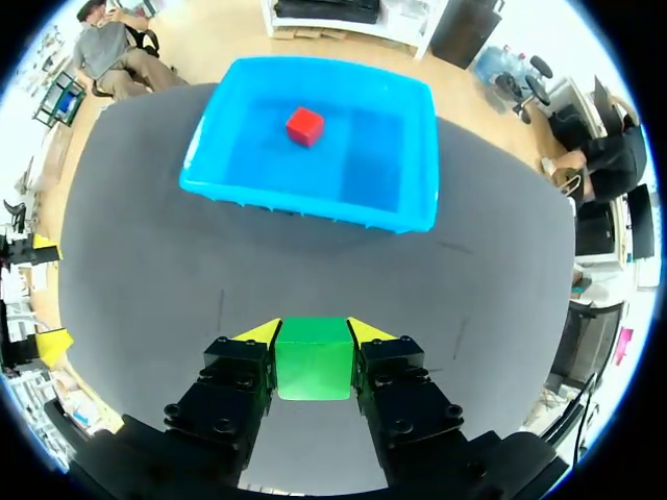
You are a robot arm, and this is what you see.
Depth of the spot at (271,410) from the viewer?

8.5 in.

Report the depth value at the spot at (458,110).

40.6 in.

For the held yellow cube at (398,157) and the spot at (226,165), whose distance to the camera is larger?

Not in view.

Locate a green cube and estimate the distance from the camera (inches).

(314,359), 3.4 in

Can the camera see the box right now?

Yes.

